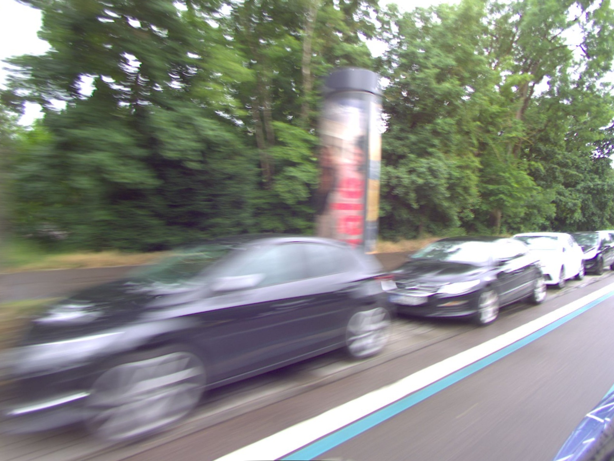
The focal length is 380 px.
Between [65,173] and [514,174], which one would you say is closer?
[65,173]

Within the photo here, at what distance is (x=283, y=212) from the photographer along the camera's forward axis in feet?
47.7

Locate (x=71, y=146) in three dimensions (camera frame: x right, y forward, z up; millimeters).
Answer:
(-7247, 11410, 2489)

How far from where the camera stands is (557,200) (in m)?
33.8

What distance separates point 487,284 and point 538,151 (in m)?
35.0

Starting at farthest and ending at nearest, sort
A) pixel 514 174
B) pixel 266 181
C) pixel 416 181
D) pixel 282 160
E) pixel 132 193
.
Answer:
pixel 514 174 > pixel 266 181 > pixel 416 181 > pixel 282 160 > pixel 132 193

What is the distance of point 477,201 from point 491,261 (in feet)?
59.7

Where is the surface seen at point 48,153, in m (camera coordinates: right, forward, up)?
(-7.12, 10.23, 2.05)

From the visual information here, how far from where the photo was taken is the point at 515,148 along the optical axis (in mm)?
29823

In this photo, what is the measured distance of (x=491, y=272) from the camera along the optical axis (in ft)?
21.4

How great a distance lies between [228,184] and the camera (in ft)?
37.8

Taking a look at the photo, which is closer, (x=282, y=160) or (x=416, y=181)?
(x=282, y=160)

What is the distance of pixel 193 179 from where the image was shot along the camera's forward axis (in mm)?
11917

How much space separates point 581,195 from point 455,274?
3853cm

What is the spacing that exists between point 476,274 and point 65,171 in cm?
1057

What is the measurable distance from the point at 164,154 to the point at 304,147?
5723 mm

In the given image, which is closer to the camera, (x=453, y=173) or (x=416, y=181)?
(x=416, y=181)

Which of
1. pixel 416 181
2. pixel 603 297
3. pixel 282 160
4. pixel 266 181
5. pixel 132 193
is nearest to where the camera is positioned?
pixel 603 297

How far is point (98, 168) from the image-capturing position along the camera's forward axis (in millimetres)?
9064

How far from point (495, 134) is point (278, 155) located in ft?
65.2

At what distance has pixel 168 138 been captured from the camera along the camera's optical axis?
11.1 meters

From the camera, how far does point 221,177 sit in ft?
39.9

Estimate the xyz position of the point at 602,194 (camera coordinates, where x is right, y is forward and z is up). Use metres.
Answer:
(27.86, 36.98, 3.26)
